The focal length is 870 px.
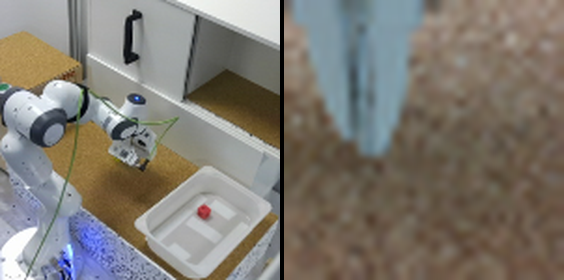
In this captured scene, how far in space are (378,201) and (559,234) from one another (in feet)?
0.122

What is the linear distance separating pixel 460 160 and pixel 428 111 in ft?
0.051

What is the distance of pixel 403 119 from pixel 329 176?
0.022m

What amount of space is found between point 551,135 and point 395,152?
34mm

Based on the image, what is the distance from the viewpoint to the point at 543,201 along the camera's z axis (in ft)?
0.587

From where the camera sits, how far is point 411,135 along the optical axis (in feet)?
0.624

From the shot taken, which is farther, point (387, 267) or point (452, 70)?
point (452, 70)

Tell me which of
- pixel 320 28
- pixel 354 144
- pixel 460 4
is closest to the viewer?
pixel 320 28

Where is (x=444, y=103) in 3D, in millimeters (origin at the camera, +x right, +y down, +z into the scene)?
(5, -8, 195)

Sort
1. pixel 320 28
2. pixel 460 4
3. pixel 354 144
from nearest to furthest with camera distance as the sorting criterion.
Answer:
1. pixel 320 28
2. pixel 354 144
3. pixel 460 4

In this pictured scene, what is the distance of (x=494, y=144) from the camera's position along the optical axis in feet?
0.617

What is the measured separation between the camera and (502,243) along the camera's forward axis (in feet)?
0.570

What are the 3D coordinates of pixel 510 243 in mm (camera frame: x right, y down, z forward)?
(17, 20, 174)

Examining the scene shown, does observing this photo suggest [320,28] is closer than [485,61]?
Yes

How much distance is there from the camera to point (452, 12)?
0.696 feet

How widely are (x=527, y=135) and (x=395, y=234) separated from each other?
0.122 ft

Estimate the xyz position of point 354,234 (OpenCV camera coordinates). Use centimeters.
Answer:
(-1.4, 1.9, 17.6)

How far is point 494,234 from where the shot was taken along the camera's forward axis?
0.574 feet

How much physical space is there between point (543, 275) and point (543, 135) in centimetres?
3.4

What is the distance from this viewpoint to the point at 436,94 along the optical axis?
0.197 metres

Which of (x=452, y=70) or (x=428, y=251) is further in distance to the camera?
(x=452, y=70)

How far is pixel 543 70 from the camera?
200mm

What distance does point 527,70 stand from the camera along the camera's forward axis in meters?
0.200
